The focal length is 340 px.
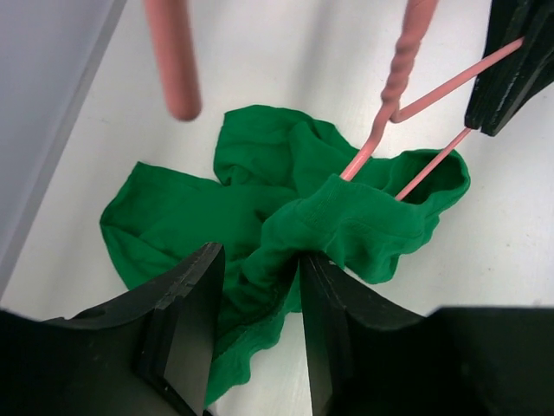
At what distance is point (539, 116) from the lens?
0.406 metres

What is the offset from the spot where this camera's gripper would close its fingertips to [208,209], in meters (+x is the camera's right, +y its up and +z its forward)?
(-0.072, 0.022, 0.253)

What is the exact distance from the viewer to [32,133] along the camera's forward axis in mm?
469

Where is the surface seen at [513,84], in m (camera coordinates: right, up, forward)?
(0.122, 0.065, 0.170)

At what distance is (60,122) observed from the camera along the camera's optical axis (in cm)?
49.8

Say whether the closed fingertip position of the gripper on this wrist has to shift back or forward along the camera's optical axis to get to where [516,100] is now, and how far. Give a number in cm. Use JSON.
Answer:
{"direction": "forward", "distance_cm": 2.3}

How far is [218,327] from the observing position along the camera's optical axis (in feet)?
0.464

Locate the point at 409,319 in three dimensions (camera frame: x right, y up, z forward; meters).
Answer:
(0.028, -0.022, 0.070)

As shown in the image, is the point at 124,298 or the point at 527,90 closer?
the point at 124,298

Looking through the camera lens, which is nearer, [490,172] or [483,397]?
[483,397]

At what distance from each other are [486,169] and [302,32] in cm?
30.2

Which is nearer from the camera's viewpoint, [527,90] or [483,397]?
[483,397]

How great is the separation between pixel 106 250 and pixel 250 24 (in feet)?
1.226

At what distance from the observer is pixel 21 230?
1.538ft

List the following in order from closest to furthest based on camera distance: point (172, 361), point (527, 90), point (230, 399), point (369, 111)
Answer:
point (172, 361) → point (527, 90) → point (230, 399) → point (369, 111)

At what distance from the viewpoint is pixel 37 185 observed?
481mm

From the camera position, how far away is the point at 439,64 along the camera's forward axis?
17.19 inches

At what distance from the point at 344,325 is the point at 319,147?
0.343 metres

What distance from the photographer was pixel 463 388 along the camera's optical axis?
0.107 ft

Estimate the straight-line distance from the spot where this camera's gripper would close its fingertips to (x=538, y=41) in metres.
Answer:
0.165

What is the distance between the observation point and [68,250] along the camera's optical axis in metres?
0.448

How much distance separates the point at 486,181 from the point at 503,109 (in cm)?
25.9

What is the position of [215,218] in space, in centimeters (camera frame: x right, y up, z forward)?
(-6.8, -0.6, 39.5)

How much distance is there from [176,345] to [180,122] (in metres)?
0.426

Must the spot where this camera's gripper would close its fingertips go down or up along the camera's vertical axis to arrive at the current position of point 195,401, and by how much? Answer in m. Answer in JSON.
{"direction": "down", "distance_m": 0.042}

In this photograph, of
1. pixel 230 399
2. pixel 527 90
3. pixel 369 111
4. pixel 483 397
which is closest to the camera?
pixel 483 397

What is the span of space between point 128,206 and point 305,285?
373mm
